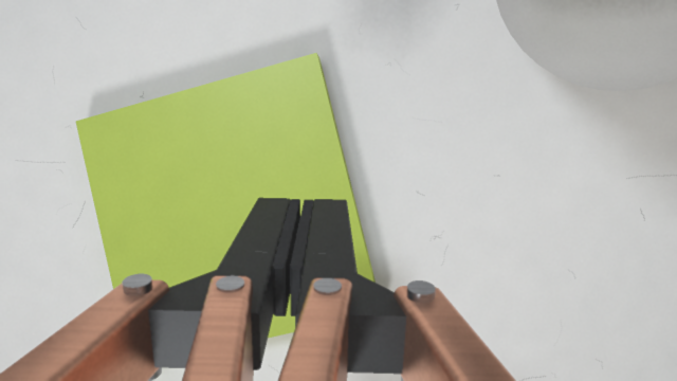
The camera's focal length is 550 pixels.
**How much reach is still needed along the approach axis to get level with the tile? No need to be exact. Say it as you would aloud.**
Four centimetres

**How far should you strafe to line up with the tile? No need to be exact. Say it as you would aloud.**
Three centimetres left

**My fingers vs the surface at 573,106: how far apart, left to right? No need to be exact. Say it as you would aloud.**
Eight centimetres right

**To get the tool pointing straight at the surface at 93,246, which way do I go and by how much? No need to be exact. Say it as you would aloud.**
Seven centimetres left, three centimetres down

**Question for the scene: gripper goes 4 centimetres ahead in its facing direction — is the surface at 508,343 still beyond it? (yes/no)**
No

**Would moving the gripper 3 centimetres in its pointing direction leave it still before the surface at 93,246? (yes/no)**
Yes

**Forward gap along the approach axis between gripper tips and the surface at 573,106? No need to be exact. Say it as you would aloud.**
Four centimetres

